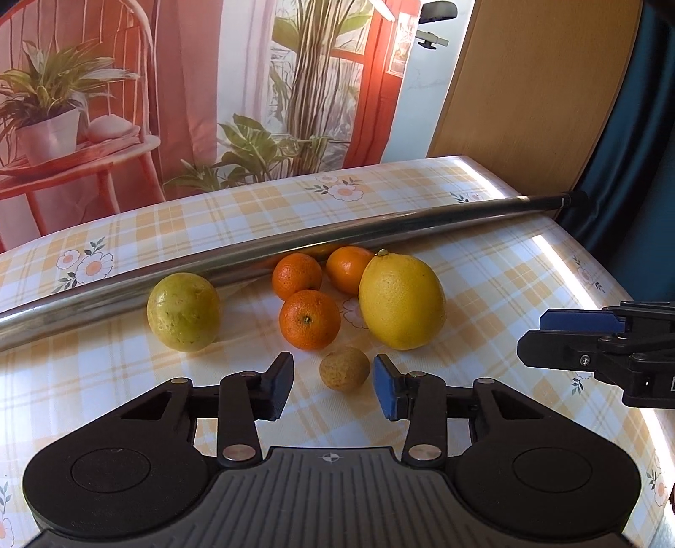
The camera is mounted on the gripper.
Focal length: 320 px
Q: please estimate depth for the surface at <248, 132>
[cm] Round it.
A: 55 centimetres.
Q: Does the surface at <168, 307> fall at a range of less than 7.7 centimetres from the camera? Answer yes or no.
A: No.
Q: At what distance from the camera does the surface at <350, 380> appear (cm)? Round it.
A: 17 centimetres.
